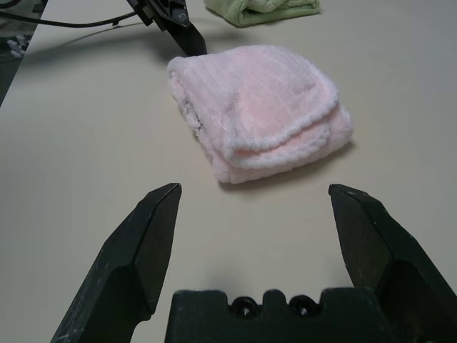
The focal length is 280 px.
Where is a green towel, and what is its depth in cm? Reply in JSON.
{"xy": [240, 12], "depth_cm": 43.0}
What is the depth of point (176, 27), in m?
0.328
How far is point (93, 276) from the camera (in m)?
0.073
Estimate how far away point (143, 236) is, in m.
0.086
